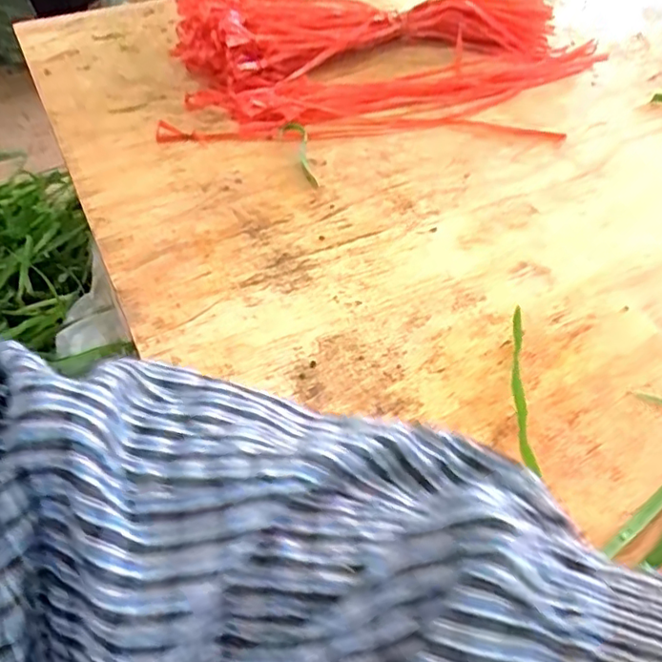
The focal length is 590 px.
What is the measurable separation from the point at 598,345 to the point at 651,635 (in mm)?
262

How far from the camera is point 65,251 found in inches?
22.15

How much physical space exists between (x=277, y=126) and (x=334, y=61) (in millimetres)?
103

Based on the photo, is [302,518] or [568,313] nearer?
[302,518]

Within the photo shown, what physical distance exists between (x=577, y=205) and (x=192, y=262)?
11.13 inches

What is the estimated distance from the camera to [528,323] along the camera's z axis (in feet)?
1.213

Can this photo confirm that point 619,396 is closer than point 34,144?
Yes

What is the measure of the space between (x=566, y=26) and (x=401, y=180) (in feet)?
0.938

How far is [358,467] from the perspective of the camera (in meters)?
0.161

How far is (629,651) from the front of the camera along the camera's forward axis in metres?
0.122

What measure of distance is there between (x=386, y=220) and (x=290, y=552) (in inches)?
12.32

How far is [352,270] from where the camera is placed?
0.394m

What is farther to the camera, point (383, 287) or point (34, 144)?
point (34, 144)

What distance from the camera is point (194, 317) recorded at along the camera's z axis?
36.6 cm

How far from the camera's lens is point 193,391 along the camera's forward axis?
178 millimetres

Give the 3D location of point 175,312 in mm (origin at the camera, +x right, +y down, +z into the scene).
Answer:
(-97, -11, 366)

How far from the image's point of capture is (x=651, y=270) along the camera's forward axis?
403 mm

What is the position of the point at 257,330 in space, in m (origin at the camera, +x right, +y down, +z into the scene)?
(-0.046, 0.000, 0.361)

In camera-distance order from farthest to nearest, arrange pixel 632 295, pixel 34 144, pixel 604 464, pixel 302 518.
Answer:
pixel 34 144 > pixel 632 295 > pixel 604 464 > pixel 302 518

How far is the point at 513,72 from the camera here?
0.541m

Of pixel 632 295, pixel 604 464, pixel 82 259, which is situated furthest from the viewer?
pixel 82 259

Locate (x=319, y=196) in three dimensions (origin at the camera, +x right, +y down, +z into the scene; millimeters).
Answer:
(-9, -98, 438)

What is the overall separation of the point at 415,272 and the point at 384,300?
0.034 meters
